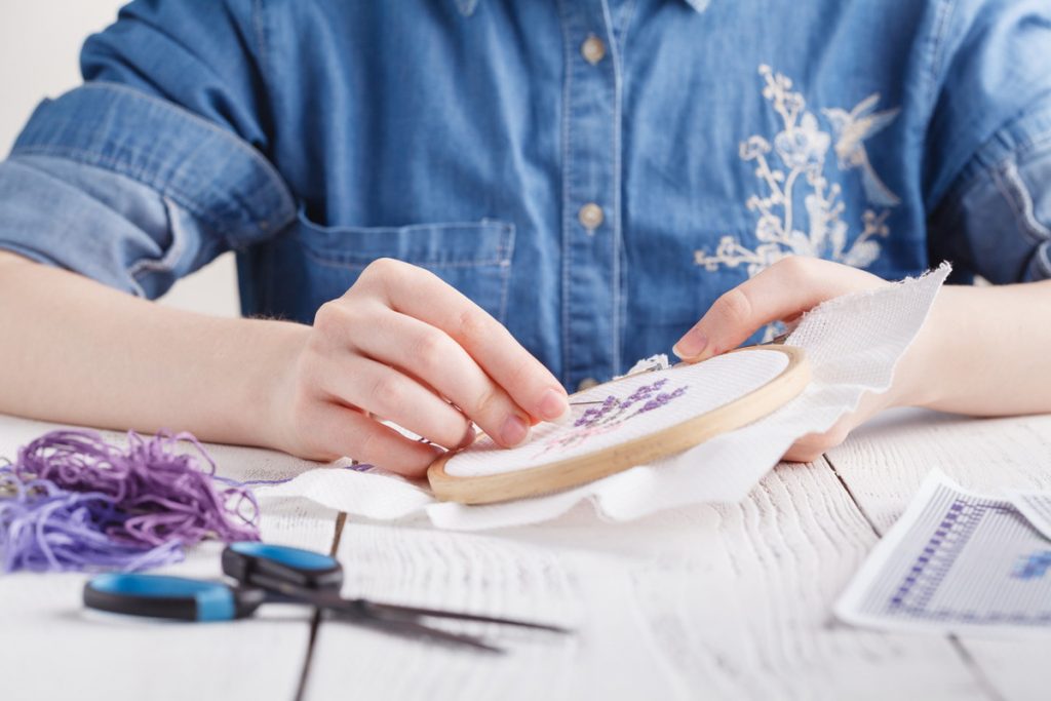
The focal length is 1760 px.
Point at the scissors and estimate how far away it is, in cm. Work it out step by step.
Pixel: (273, 587)
Edge pixels: (92, 579), (563, 629)
Size in pixels = sqrt((563 - 92)^2 + (629 - 579)^2) = 474 px
True size: about 17.9 cm
Distance = focal length * true size / size in pixels = 1760 * 17.9 / 474 = 66.5 cm
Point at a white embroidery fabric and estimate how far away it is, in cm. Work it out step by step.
Pixel: (698, 470)
Edge pixels: (262, 496), (945, 275)
Size in pixels = sqrt((945 - 262)^2 + (496 - 275)^2) = 718 px
True size: about 32.5 cm
Distance = focal length * true size / size in pixels = 1760 * 32.5 / 718 = 79.7 cm
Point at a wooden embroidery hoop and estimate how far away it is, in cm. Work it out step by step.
Pixel: (628, 449)
Edge pixels: (436, 496), (808, 380)
Size in pixels = sqrt((808 - 436)^2 + (496 - 380)^2) = 390 px
True size: about 17.2 cm
Distance = focal length * true size / size in pixels = 1760 * 17.2 / 390 = 77.6 cm
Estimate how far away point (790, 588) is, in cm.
69.7
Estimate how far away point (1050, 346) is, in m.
1.035
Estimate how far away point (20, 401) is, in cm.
102.2
